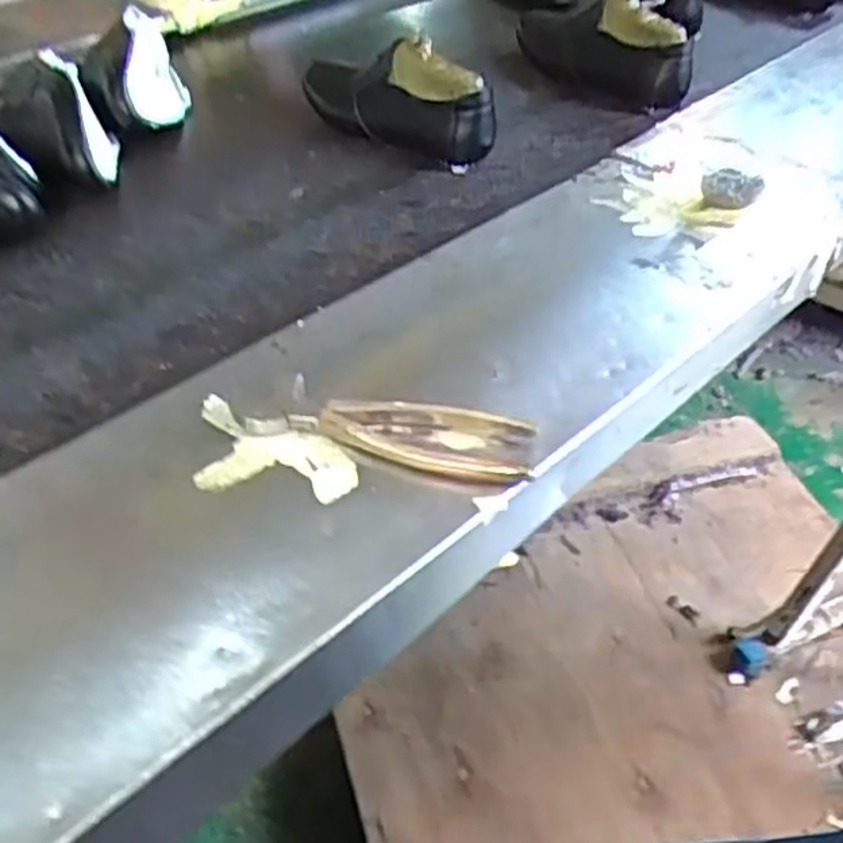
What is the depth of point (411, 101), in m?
0.871
